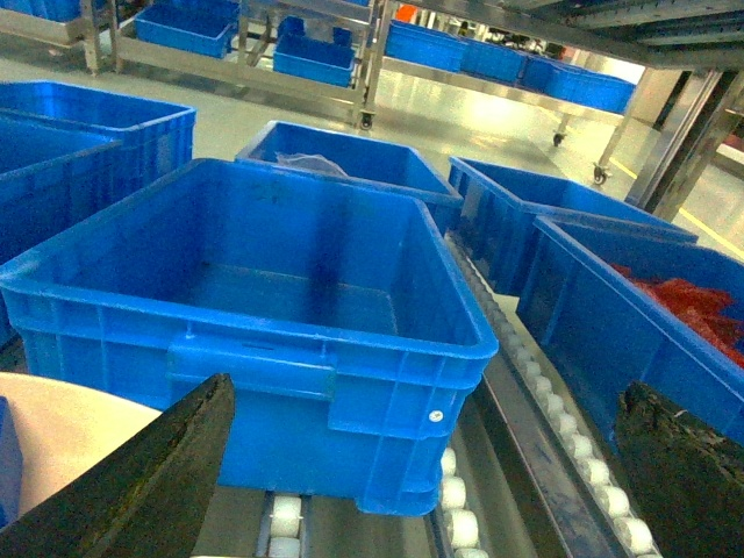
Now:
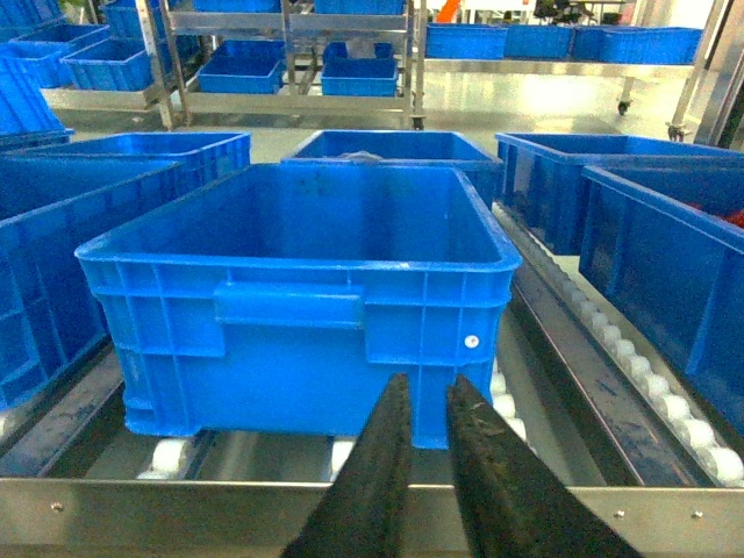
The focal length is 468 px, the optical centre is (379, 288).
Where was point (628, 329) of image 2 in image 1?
[555, 380]
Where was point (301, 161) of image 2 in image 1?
[258, 163]
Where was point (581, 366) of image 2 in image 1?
[520, 426]
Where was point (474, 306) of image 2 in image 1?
[447, 386]
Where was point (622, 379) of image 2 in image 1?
[553, 439]
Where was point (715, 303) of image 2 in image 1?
[645, 382]
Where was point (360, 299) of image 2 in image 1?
[334, 370]
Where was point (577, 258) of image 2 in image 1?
[515, 300]
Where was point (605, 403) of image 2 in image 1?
[542, 472]
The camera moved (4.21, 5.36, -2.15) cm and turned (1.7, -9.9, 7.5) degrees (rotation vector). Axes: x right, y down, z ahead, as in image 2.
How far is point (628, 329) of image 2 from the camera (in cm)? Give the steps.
In image 1: (555, 380)
Lens distortion: small
Without the rotation = (555, 380) rotated by (-1.7, 9.9, -7.5) degrees = (669, 372)
Disparity in y = 372 - 329 = 43 px
Pixels from centre = 372 - 288 = 84 px
Depth = (focal length * move down - pixels from centre * move ahead) / disparity = (468 * 5.36 - 84 * (-2.15)) / 43 = (2508.48 - (-180.6)) / 43 = 2689.08 / 43 = 62.5 cm
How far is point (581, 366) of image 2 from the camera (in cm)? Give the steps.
In image 1: (520, 426)
Lens distortion: small
Without the rotation = (520, 426) rotated by (-1.7, 9.9, -7.5) degrees = (635, 425)
Disparity in y = 425 - 366 = 59 px
Pixels from centre = 425 - 288 = 137 px
Depth = (focal length * move down - pixels from centre * move ahead) / disparity = (468 * 5.36 - 137 * (-2.15)) / 59 = (2508.48 - (-294.55)) / 59 = 2803.03 / 59 = 47.5 cm
